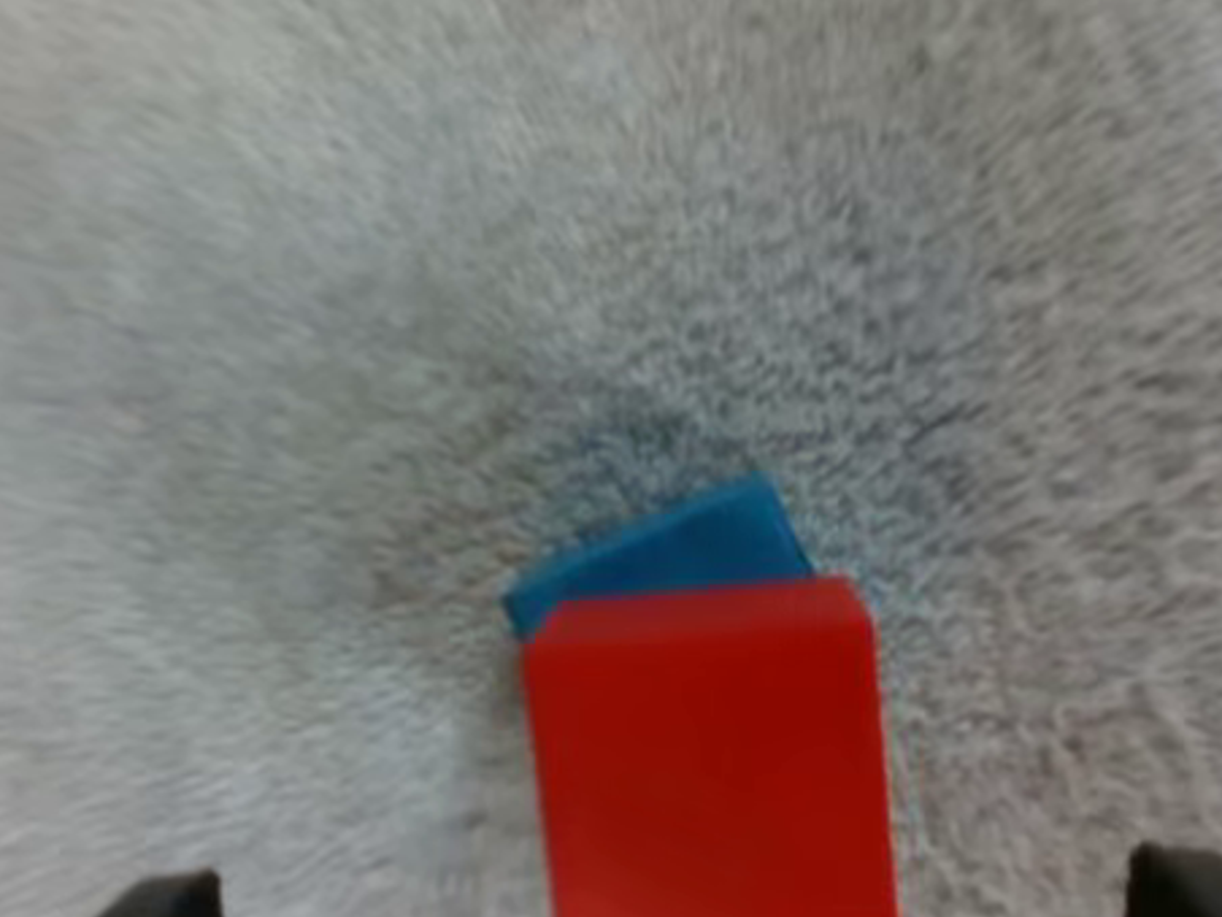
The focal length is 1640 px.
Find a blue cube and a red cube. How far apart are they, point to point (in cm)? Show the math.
Blue cube: at (663, 558), depth ≈ 20.2 cm
Red cube: at (715, 772), depth ≈ 17.5 cm
Gap across the image ≈ 2.4 cm
Depth gap = 20.2 - 17.5 = 2.7 cm
Distance = sqrt(gap across the image^2 + depth gap^2) = sqrt(2.4^2 + 2.7^2) = 3.6 cm
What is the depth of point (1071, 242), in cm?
23.0
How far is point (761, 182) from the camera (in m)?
0.231
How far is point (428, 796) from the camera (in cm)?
24.6
